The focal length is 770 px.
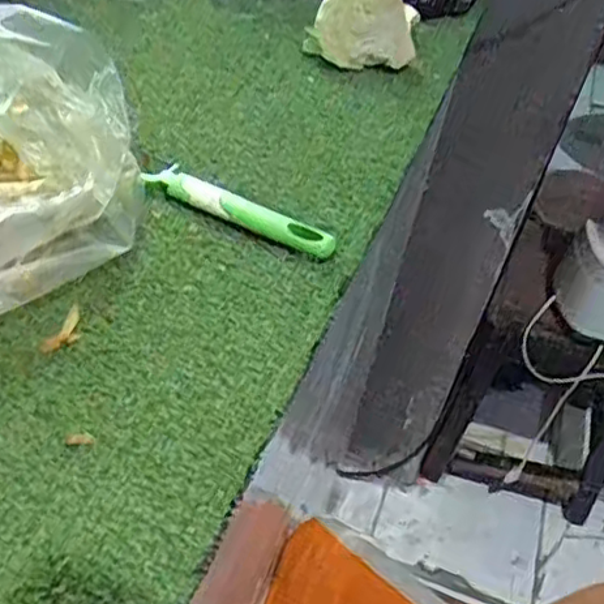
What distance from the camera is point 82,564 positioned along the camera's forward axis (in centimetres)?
31.6

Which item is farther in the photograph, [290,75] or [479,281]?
[479,281]

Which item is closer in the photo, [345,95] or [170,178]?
[170,178]

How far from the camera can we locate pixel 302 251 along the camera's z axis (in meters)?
0.452

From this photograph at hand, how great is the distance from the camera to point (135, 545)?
323 mm

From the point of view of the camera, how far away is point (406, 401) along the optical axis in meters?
1.395

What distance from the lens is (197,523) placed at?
1.096ft

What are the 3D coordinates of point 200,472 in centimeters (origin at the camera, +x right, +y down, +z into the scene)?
(-4.6, 7.8, 35.0)

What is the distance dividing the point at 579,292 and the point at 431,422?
0.397m

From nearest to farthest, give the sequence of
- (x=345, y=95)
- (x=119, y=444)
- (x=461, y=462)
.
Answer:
(x=119, y=444) → (x=345, y=95) → (x=461, y=462)

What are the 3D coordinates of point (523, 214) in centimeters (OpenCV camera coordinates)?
(29.1, -11.5, 101.0)

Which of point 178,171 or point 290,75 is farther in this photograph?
point 290,75

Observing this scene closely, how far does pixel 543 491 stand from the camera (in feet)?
4.678

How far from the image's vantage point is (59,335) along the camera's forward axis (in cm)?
39.2

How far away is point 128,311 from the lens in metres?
0.413

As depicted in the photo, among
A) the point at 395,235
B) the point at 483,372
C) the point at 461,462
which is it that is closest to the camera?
the point at 395,235

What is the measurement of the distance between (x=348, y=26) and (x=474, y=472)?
1081mm

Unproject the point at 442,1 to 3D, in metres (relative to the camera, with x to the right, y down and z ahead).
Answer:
(0.122, -0.260, 0.665)

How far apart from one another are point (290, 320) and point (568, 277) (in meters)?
0.802

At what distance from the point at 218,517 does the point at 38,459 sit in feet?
0.281

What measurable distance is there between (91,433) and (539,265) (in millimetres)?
882

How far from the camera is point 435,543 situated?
1.405m

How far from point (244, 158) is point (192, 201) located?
0.061 meters
